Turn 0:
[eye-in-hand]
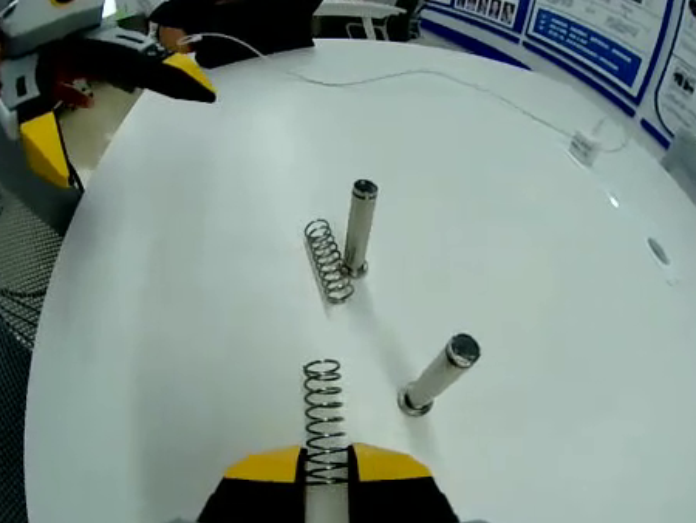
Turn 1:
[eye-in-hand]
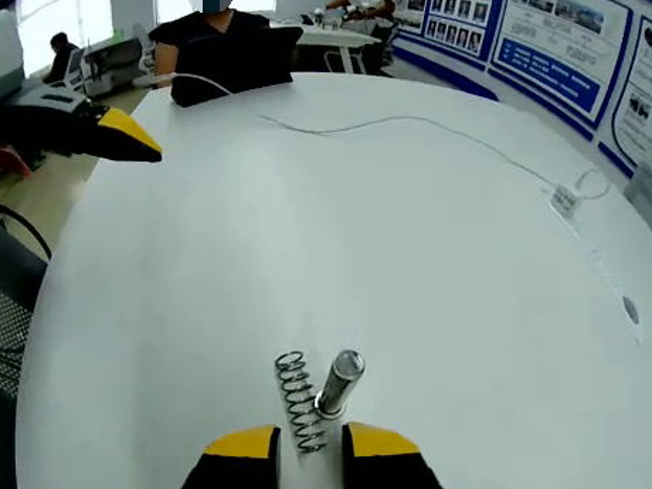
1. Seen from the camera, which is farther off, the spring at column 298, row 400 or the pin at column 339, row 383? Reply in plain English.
The more distant is the spring.
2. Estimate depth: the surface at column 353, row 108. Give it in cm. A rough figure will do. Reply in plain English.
Approximately 44 centimetres.
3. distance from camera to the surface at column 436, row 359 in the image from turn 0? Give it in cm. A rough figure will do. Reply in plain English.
The surface at column 436, row 359 in the image from turn 0 sits about 11 centimetres away.
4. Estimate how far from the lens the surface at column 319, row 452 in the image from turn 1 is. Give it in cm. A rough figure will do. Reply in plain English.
I'd say 12 centimetres.
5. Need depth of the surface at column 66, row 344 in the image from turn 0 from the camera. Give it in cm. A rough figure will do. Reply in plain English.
Close to 13 centimetres.
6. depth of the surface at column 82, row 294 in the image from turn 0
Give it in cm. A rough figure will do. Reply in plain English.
16 centimetres.
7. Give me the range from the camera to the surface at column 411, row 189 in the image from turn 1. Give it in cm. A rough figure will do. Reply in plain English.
The surface at column 411, row 189 in the image from turn 1 sits about 29 centimetres away.
